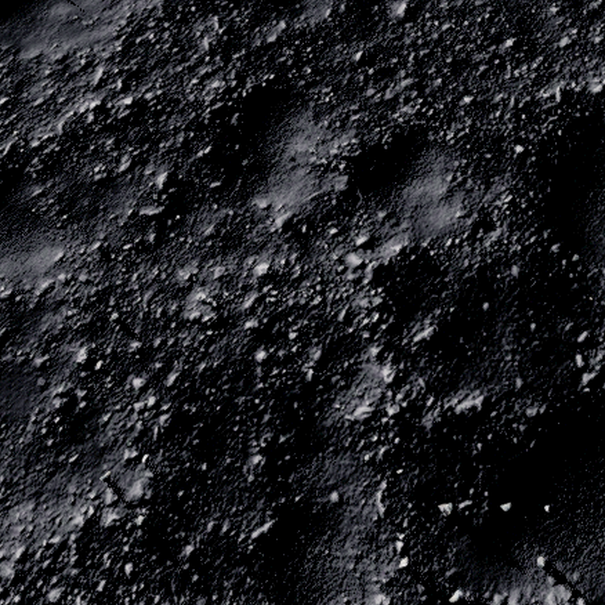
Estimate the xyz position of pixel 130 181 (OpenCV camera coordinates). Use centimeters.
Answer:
(-127, -90, 312)

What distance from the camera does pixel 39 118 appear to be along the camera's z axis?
3427 mm

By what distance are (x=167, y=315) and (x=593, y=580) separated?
8.18 ft

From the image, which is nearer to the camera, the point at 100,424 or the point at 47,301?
the point at 100,424

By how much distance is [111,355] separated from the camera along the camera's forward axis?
2.74 m

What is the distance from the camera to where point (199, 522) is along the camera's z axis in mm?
2421

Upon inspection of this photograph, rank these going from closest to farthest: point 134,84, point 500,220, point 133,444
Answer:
point 133,444
point 500,220
point 134,84

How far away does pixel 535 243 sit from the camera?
105 inches

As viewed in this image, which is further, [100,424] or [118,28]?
[118,28]

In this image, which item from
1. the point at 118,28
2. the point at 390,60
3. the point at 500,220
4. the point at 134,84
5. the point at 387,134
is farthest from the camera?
the point at 118,28

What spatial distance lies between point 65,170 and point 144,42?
1371 millimetres

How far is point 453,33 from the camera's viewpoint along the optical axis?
321cm

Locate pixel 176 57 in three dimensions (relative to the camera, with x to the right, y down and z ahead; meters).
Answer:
(-1.07, -2.07, 3.45)

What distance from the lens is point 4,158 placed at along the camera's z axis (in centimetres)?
333

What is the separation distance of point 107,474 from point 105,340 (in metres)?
0.76

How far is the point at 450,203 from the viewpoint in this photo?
2803 millimetres

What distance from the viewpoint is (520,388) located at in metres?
2.45

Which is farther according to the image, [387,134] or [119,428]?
[387,134]

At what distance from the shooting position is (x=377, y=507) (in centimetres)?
236

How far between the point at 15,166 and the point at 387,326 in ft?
10.1

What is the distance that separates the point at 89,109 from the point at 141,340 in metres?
2.06

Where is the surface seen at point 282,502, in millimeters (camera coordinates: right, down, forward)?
(-111, 1006, 2411)

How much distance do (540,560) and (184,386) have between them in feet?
6.38
